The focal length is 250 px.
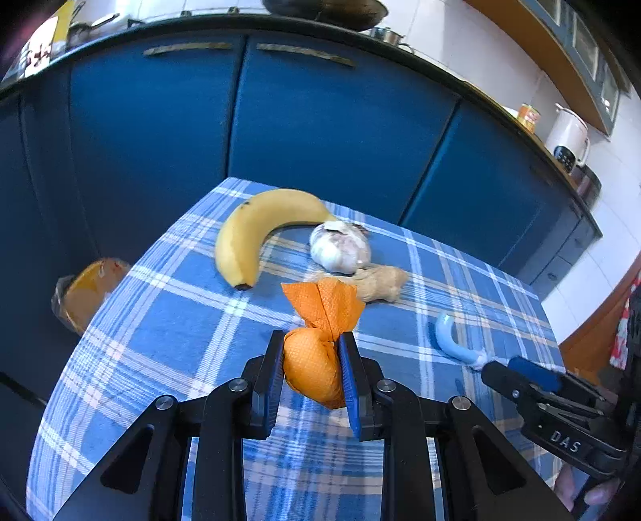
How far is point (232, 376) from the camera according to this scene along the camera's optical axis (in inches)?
5.36

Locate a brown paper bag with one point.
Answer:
(86, 295)

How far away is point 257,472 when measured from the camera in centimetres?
9.9

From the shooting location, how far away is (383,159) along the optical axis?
41.3 centimetres

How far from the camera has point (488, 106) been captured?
0.310 metres

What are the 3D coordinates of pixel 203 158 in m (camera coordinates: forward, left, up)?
(0.374, 0.198, 0.206)

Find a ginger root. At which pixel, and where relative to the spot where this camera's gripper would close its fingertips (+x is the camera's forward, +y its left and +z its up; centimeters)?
(379, 282), offset (6.6, -5.2, 2.8)

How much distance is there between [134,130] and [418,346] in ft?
1.742

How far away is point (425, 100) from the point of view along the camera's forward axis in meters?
0.325

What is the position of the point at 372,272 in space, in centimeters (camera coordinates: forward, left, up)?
(20.0, -4.7, 0.1)

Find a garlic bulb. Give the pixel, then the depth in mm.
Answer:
[341, 246], 203 mm

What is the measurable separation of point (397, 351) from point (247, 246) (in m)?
0.140

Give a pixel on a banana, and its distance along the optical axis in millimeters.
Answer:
(257, 232), 198 millimeters

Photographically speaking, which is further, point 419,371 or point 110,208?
point 110,208

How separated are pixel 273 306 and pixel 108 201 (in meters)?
0.506

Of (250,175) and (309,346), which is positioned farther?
(250,175)

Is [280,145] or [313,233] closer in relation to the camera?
[313,233]

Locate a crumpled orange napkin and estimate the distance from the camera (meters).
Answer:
[315,363], 0.101 meters

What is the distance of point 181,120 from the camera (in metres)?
0.313

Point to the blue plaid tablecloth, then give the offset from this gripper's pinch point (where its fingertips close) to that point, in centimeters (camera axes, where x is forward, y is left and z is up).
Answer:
(168, 333), offset (1.1, 9.8, -0.5)

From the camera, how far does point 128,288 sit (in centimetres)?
15.3

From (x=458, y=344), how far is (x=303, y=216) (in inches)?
7.70

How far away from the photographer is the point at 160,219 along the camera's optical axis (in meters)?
0.446
